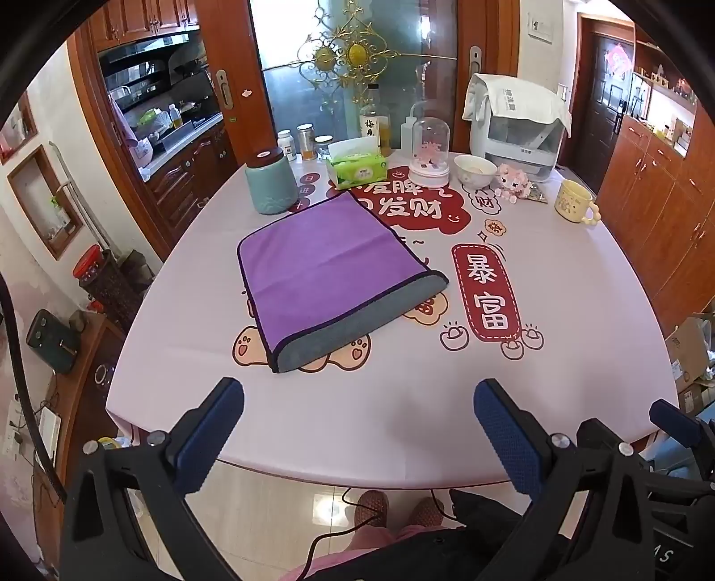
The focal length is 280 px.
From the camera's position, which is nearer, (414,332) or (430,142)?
(414,332)

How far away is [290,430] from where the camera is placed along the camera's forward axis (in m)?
0.318

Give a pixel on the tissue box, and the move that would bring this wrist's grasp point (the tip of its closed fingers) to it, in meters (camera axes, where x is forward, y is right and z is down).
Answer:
(355, 167), offset (0.470, -0.002, -0.356)

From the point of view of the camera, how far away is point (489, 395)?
0.320 feet

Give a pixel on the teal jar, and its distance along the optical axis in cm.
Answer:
(270, 180), 53.0 cm

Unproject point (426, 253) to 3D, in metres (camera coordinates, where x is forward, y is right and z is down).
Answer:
(0.485, 0.129, -0.091)

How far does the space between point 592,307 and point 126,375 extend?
2.924 ft

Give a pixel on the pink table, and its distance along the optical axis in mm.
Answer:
[402, 402], 332 mm

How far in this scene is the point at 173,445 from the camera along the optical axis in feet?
0.204

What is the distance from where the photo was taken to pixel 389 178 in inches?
26.17

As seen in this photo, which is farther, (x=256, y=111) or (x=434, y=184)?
(x=256, y=111)

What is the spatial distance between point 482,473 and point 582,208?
64.4 centimetres

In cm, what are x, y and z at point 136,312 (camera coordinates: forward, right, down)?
(121.8, -127.2, 5.3)

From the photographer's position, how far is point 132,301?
119.9 centimetres

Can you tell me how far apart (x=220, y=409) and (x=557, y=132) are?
0.894 meters

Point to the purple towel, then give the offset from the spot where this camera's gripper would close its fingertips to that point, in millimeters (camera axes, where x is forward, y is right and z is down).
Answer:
(333, 264), offset (347, -40, -102)

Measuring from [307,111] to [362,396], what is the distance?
0.863m

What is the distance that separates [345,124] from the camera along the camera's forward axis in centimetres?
76.4

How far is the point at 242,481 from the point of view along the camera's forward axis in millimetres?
885

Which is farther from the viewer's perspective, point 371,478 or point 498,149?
point 498,149

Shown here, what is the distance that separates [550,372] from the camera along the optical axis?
327 mm
